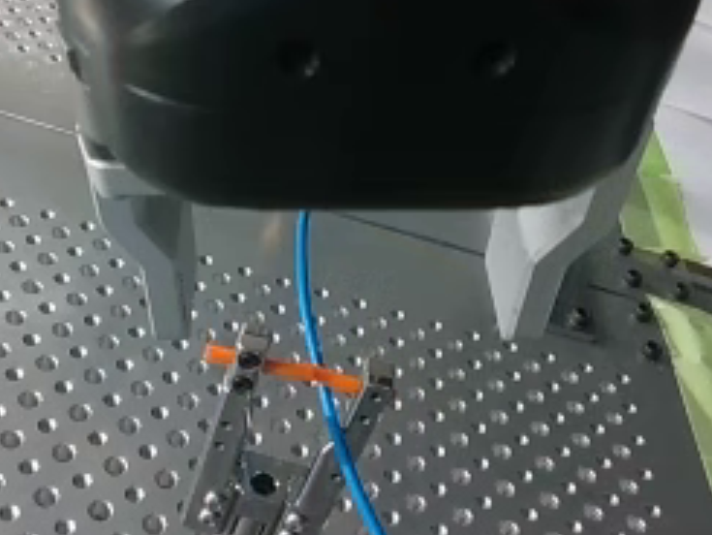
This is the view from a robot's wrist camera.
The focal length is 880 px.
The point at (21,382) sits 0.342 m from the camera.
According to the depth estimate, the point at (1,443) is 0.323 m from the camera.
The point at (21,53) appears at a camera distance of 0.513 m.
